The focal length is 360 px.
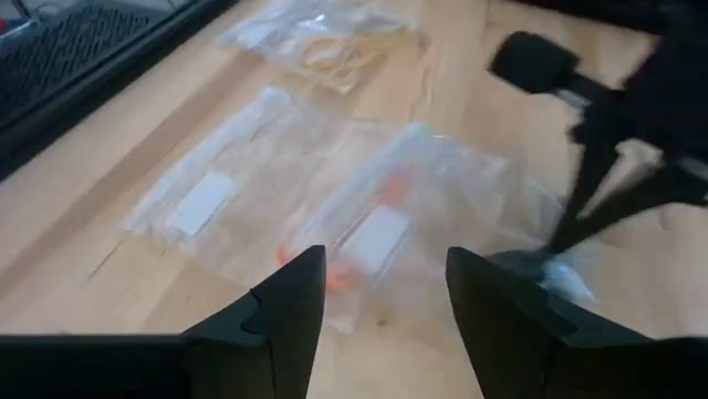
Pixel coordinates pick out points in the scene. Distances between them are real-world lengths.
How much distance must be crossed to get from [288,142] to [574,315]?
23.4 centimetres

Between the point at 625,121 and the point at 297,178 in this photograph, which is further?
the point at 297,178

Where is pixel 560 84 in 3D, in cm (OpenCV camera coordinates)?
(10.9, -6.3, 19.0)

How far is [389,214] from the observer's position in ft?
0.781

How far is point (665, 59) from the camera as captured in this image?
16.0 centimetres

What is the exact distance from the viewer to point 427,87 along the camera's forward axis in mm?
330

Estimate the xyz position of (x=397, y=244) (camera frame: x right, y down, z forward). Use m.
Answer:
(0.025, 0.026, 0.225)

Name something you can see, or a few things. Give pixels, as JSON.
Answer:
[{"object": "rubber bands", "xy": [336, 276]}, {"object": "clear bag", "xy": [444, 200]}]

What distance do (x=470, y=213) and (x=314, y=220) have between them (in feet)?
0.347

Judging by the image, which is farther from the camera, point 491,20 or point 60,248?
point 491,20

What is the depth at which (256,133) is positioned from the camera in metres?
0.272

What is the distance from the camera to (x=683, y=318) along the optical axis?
210mm

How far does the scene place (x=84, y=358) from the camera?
3.4 cm

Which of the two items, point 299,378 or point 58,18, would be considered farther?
point 58,18

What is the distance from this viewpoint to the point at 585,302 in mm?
211

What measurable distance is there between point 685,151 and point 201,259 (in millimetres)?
251

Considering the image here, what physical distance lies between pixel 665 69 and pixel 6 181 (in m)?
0.374

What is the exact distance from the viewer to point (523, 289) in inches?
3.00
